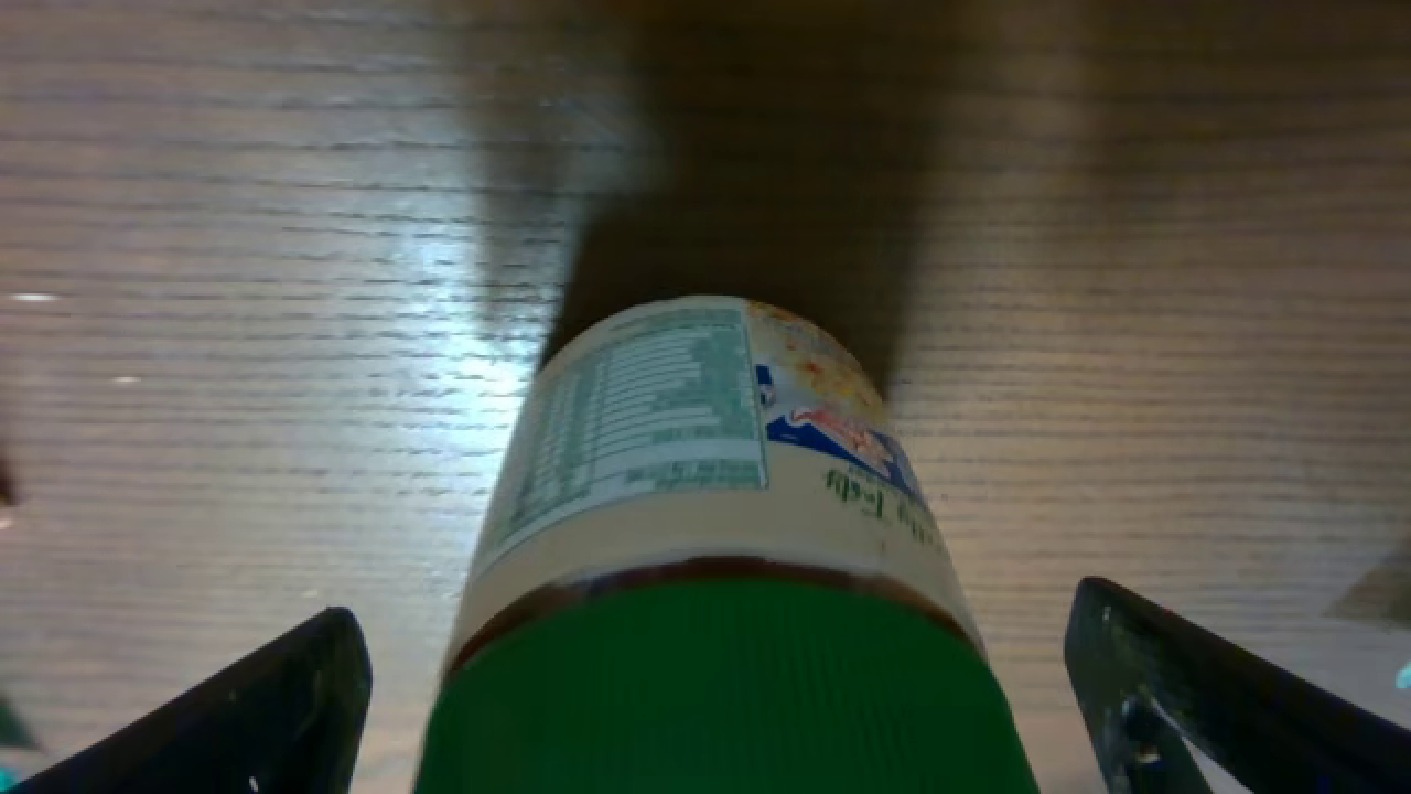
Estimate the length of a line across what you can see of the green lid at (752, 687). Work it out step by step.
True span ≈ 5.4 cm
Edge pixels: (446, 687), (997, 687)
Span in the image = 997 − 446 = 551 px
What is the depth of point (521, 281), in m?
0.12
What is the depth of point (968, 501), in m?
0.15
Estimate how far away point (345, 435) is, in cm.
13.3
